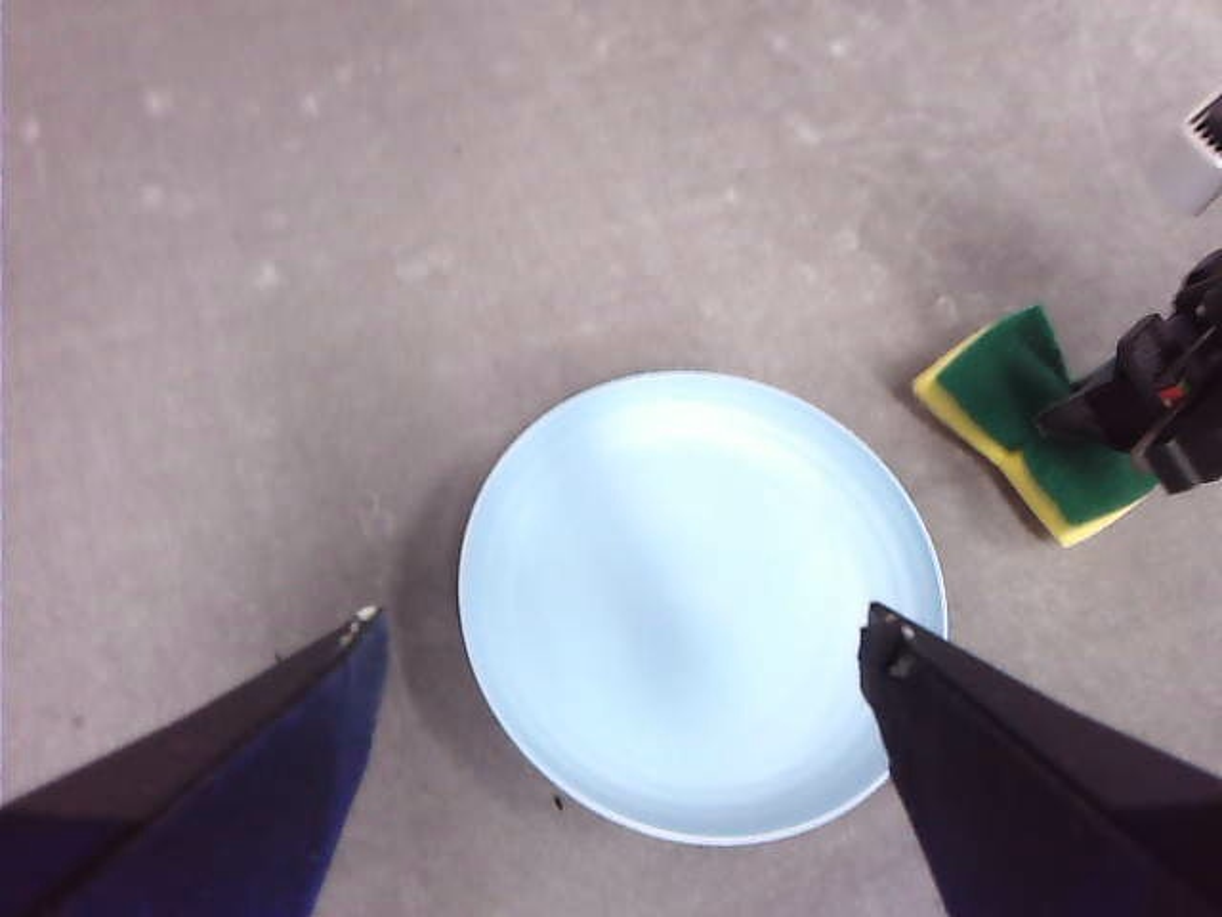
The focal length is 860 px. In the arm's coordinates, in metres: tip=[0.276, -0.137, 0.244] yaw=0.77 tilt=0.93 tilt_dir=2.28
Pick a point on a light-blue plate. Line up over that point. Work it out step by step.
Light-blue plate: at (680, 549)
Spot straight below the gripper: (573, 885)
Gap right in the image ≈ 0.044 m
Gap up in the image ≈ 0.134 m
Image right, in the arm's axes = (cos(yaw), sin(yaw)) = (cos(0.77), sin(0.77)) = (0.718, 0.696)
Image up, in the arm's axes = (-sin(yaw), cos(yaw)) = (-0.696, 0.718)
Move = gap right × image right + gap up × image up = 0.044 × (0.718, 0.696) + 0.134 × (-0.696, 0.718) = (-0.062, 0.127) m
Goal = tip + move = (0.276, -0.137) + (-0.062, 0.127) = (0.214, -0.010) m
Length of the move = √((-0.062)² + 0.127²) = 0.141 m
Lined up to begin with (within 0.02 m)? 0.141 ≥ 0.02, so no
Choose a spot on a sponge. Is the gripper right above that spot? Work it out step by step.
Sponge: at (990, 386)
Spot straight below the gripper: (573, 885)
Gap right in the image ≈ 0.192 m
Gap up in the image ≈ 0.214 m
Image right, in the arm's axes = (cos(yaw), sin(yaw)) = (cos(0.77), sin(0.77)) = (0.718, 0.696)
Image up, in the arm's axes = (-sin(yaw), cos(yaw)) = (-0.696, 0.718)
Move = gap right × image right + gap up × image up = 0.192 × (0.718, 0.696) + 0.214 × (-0.696, 0.718) = (-0.011, 0.287) m
Goal = tip + move = (0.276, -0.137) + (-0.011, 0.287) = (0.265, 0.150) m
Length of the move = √((-0.011)² + 0.287²) = 0.287 m
Lined up (within 0.02 m)? 0.287 ≥ 0.02, so no
